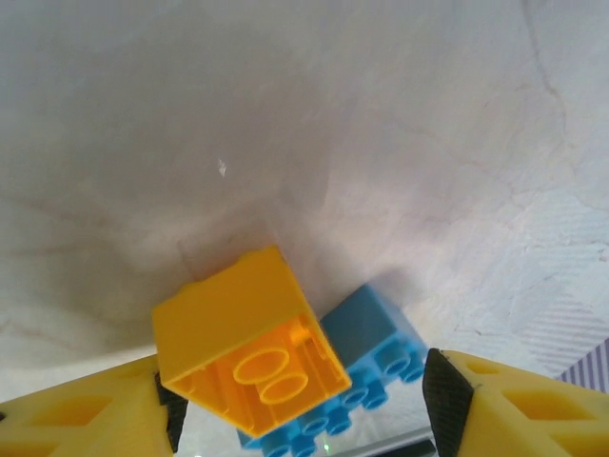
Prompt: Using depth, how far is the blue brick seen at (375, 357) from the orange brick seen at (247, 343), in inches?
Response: 2 in

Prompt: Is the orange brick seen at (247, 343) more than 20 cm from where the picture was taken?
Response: no

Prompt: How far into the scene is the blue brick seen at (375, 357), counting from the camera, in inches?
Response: 4 in

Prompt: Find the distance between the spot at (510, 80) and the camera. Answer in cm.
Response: 9 cm

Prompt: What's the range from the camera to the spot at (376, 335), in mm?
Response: 111 mm

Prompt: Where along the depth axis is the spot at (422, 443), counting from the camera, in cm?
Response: 31 cm

